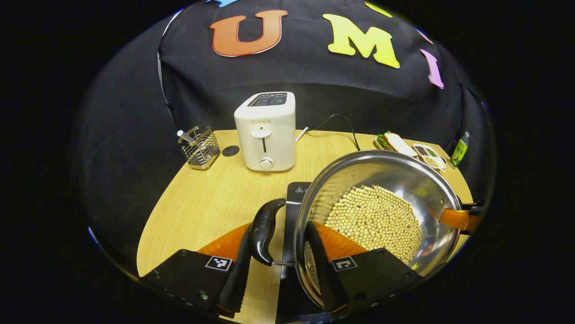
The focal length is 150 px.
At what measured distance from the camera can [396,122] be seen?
0.479 meters

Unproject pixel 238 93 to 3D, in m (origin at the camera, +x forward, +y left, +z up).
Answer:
(0.445, 0.172, 0.290)

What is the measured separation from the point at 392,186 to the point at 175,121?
76.7 centimetres

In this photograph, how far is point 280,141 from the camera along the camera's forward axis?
266mm

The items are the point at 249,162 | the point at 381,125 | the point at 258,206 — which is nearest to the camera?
the point at 258,206

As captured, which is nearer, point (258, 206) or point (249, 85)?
point (258, 206)

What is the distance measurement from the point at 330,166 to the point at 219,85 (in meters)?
0.515

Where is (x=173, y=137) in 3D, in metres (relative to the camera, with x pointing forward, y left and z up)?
(0.476, 0.489, 0.131)

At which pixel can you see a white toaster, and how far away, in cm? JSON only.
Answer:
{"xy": [266, 130], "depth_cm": 24.7}

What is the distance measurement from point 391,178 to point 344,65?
45.2cm

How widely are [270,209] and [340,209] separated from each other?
0.105 m

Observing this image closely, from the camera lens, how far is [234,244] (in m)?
0.093

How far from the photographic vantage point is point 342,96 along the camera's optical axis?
437mm

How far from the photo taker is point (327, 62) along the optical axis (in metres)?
0.360

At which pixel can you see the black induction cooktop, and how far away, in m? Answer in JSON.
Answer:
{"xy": [297, 191], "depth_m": 0.227}

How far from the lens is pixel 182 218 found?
211 millimetres

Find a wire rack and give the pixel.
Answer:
(200, 146)

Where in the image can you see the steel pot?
(417, 184)

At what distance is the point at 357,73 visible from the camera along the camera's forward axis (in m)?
0.370

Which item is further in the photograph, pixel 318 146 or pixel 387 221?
pixel 318 146

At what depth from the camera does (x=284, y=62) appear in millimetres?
369
